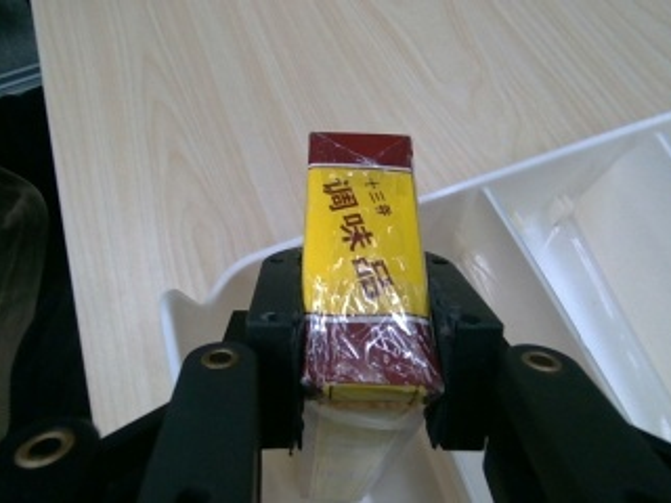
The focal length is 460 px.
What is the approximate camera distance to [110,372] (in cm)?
20.8

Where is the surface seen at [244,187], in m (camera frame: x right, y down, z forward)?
(-0.050, -0.035, 0.246)

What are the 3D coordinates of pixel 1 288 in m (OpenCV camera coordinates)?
(-0.237, 0.026, 0.307)

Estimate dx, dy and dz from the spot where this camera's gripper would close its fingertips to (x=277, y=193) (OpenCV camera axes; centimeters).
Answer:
(-3.3, -3.7, 13.1)

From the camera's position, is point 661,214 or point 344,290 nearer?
point 344,290

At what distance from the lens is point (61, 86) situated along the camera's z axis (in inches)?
11.16

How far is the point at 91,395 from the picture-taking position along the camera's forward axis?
0.670 feet

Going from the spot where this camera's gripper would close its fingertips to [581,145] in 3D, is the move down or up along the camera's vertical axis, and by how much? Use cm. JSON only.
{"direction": "up", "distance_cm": 4.8}

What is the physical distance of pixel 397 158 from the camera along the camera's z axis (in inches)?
3.87

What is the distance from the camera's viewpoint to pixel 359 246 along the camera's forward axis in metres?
0.09

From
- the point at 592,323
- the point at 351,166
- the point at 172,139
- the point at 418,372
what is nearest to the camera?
the point at 418,372

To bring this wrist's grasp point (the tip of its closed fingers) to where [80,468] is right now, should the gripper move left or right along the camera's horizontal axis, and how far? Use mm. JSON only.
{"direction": "left", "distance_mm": 31}

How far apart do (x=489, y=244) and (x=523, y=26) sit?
6.39 inches

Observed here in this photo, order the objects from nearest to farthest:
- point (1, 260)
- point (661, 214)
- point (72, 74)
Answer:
1. point (661, 214)
2. point (72, 74)
3. point (1, 260)

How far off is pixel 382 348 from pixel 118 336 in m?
0.18

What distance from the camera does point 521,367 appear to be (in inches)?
2.69

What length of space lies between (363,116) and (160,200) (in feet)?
0.41

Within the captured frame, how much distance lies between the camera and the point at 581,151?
18.7 centimetres

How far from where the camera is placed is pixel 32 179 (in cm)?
36.5

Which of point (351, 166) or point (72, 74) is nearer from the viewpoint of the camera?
point (351, 166)

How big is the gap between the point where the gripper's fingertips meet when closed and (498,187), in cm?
10.4

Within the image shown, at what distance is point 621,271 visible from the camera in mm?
207

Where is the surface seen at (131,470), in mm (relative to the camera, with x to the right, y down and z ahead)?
(-28, 30, 60)

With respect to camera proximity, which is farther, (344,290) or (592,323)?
(592,323)

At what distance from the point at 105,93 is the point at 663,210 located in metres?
0.30

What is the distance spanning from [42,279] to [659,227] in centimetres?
38.0

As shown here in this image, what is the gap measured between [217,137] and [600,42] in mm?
232
